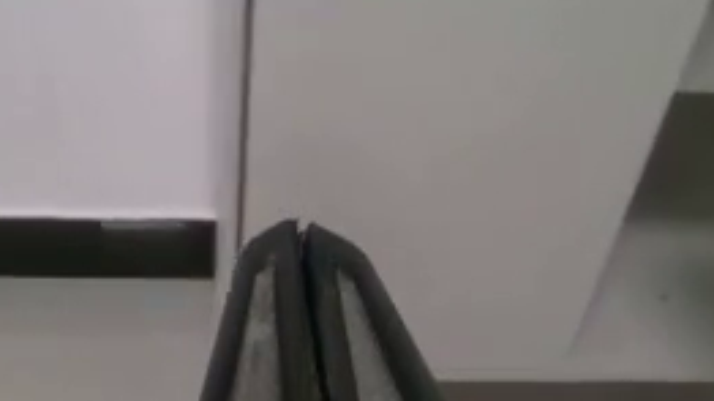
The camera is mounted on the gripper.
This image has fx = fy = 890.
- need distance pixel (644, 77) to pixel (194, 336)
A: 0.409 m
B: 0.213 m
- A
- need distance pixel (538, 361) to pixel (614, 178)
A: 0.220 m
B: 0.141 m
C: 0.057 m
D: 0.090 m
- B
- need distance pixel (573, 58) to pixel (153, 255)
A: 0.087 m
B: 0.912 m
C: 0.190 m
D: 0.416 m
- D
